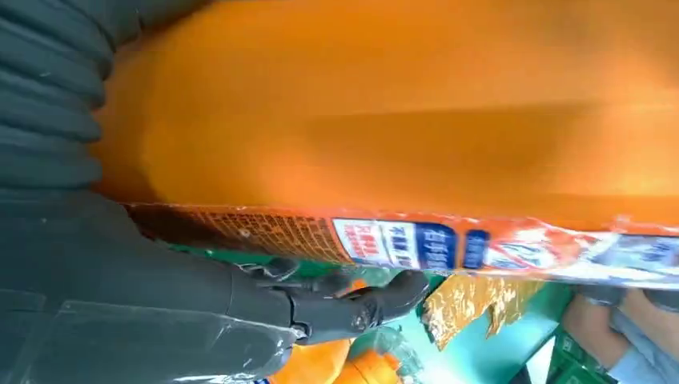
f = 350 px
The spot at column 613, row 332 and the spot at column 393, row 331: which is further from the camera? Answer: Given the spot at column 613, row 332 and the spot at column 393, row 331, the farther one from the lens is the spot at column 613, row 332.
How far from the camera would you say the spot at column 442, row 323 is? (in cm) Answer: The distance from the camera to the spot at column 442, row 323 is 42.2 cm.
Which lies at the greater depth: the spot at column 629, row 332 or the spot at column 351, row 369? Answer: From the camera's viewpoint, the farther of the spot at column 629, row 332 and the spot at column 351, row 369 is the spot at column 629, row 332.
